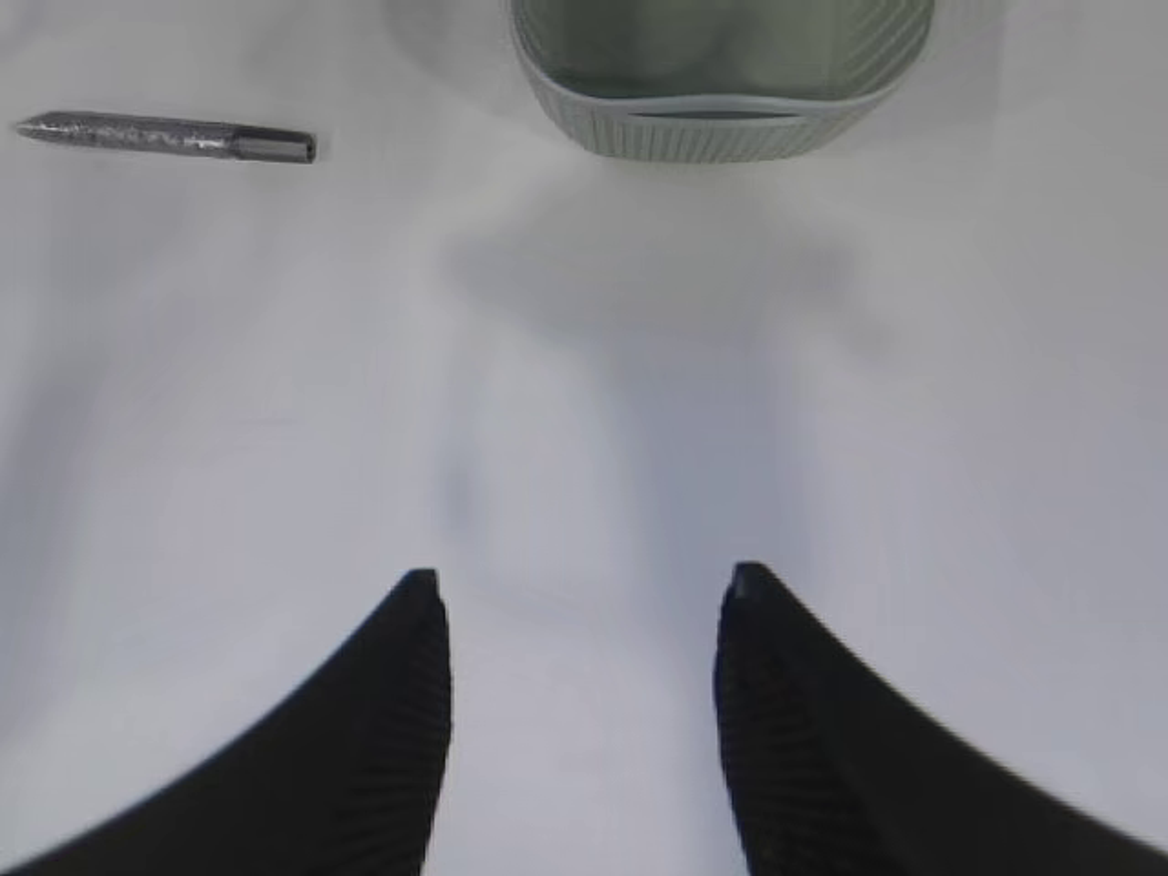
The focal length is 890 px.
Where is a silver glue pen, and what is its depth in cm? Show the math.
Position in the image: (165, 135)
Opposite edges: (19, 123), (317, 149)
Size in pixels = sqrt((317 - 19)**2 + (149 - 123)**2) = 299 px
Actual size ~ 13.3 cm
Distance = focal length * actual size / size in pixels = 890 * 13.3 / 299 = 39.6 cm
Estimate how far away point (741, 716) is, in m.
0.105
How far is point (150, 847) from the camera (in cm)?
6.2
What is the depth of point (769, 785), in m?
0.096
